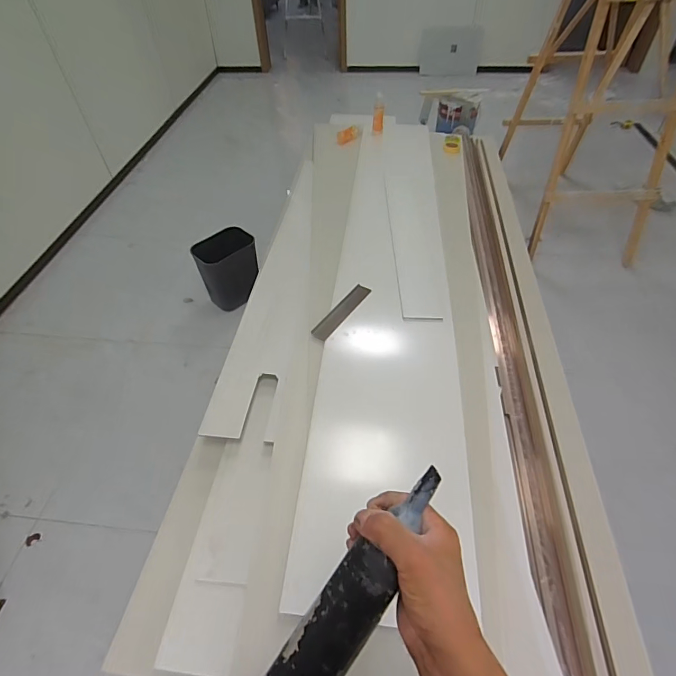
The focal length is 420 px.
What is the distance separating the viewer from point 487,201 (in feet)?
7.65

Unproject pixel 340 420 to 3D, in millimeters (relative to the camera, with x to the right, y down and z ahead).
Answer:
(7, 236, 1204)

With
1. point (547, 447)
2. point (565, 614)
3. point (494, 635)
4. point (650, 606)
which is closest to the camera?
point (494, 635)

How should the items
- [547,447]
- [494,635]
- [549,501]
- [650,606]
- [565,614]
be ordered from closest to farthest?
[494,635] → [565,614] → [549,501] → [547,447] → [650,606]

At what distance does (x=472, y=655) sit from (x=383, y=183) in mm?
2346

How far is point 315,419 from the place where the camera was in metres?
1.19

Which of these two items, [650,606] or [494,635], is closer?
[494,635]

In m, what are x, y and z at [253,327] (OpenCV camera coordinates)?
(-0.310, -0.040, 1.542)

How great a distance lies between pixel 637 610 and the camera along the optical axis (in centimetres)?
148.5

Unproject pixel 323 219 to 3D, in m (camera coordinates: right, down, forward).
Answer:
(-0.073, -0.594, 2.110)

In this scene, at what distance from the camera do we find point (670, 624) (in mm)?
1413

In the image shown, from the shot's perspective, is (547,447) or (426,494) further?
(547,447)

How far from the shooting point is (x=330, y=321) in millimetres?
1465

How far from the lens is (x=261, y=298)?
5.649ft

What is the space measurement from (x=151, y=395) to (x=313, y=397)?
0.88 meters

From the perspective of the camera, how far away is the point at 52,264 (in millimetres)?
2445

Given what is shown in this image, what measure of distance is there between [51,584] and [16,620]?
112 millimetres

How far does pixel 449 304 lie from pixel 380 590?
1.32 metres

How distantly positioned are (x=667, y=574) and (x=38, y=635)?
2101 mm

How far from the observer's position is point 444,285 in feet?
5.38

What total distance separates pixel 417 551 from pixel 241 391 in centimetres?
107.4

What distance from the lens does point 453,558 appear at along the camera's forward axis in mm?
343

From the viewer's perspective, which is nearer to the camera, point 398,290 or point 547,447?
point 547,447
